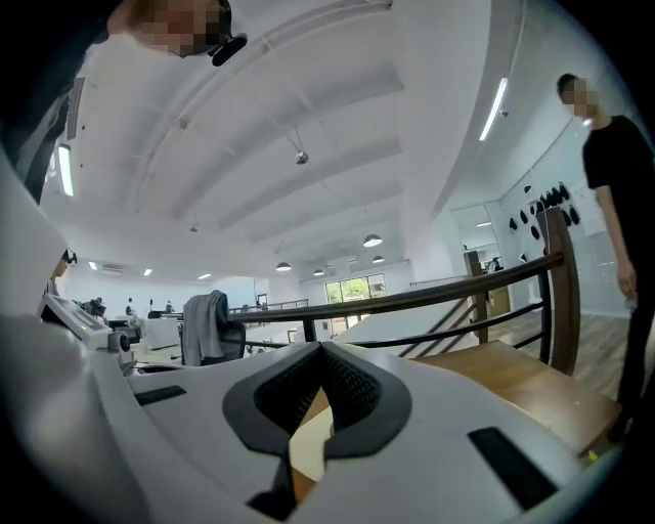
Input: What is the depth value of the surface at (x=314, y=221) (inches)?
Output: about 193.0 in
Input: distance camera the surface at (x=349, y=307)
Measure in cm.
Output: about 76.5 cm
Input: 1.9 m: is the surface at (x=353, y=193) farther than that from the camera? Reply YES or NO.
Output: YES
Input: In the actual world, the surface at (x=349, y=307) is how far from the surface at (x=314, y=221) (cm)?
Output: about 448.9 cm
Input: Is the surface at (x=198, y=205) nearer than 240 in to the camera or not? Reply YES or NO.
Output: YES
